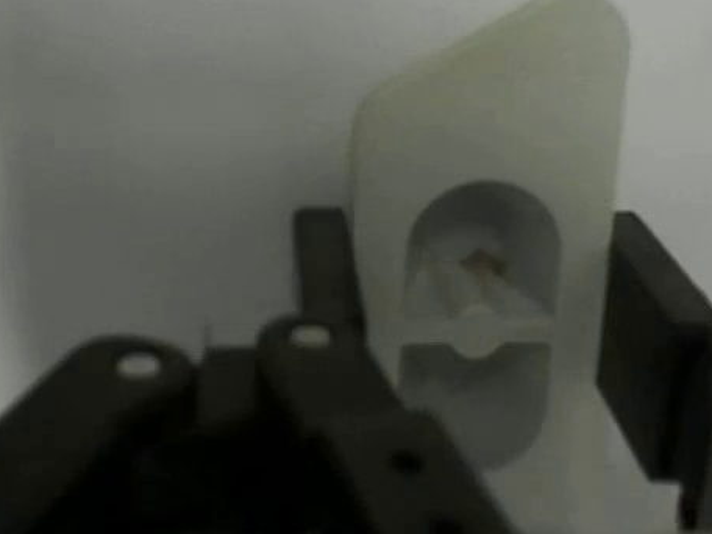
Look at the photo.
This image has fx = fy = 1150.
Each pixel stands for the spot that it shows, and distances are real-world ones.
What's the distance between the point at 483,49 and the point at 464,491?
3.1 inches
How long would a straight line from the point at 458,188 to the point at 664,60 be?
1.4 inches
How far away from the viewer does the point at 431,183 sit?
6.4 inches
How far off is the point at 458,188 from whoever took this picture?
6.9 inches
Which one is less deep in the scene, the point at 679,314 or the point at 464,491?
The point at 464,491
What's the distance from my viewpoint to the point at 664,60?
6.9 inches
